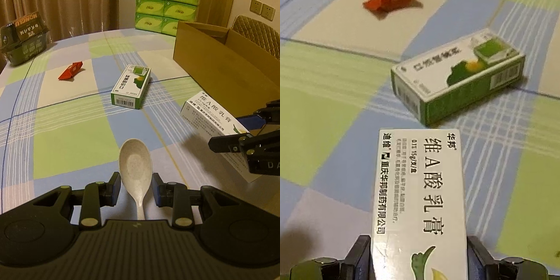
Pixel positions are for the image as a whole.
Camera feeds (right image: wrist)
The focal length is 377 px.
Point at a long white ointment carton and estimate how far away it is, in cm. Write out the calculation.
Location: (421, 234)
Edge pixels: (371, 238), (466, 238)
Apparent size = 466 - 371 = 95 px
Actual size ≈ 3.4 cm
Distance from the camera = focal length · actual size / apparent size = 377 · 3.4 / 95 = 13.5 cm
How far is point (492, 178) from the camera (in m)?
0.28
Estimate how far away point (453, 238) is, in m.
0.13
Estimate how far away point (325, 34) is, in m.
0.42
